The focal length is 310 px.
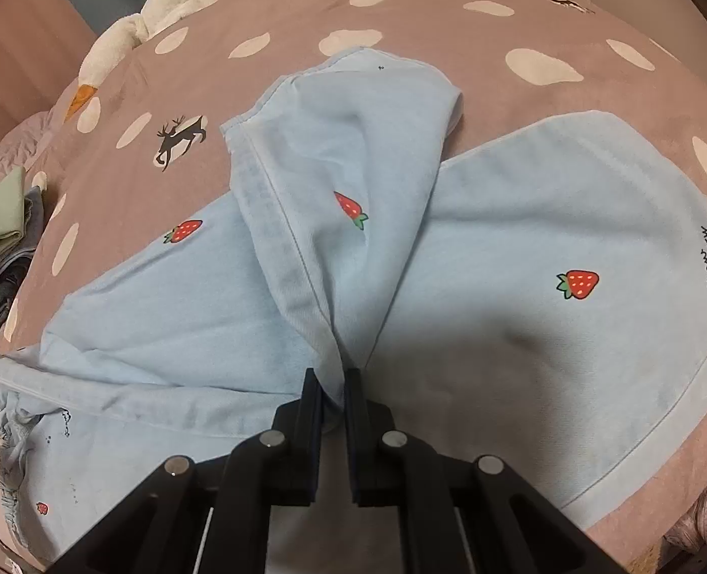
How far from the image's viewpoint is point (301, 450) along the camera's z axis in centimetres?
7.2

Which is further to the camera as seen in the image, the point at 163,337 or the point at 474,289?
the point at 163,337

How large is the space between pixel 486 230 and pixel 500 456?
0.088 m

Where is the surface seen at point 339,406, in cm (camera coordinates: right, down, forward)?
(-0.5, 4.3, 10.6)

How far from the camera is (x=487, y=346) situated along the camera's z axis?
0.344 ft

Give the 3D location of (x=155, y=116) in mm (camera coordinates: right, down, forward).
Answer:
(-257, -232, 303)

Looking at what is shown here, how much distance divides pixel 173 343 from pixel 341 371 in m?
0.091

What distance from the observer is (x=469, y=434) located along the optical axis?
95 millimetres

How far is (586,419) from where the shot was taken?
0.266ft

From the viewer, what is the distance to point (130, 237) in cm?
19.7

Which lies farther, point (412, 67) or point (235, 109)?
point (235, 109)

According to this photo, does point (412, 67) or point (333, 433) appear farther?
point (412, 67)

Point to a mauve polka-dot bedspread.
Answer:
[284,17]

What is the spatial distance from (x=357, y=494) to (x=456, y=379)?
0.058 m

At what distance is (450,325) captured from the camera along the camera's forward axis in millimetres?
111

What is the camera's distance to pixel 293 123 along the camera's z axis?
0.562 ft

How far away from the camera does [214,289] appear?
5.60 inches

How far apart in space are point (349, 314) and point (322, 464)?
59mm
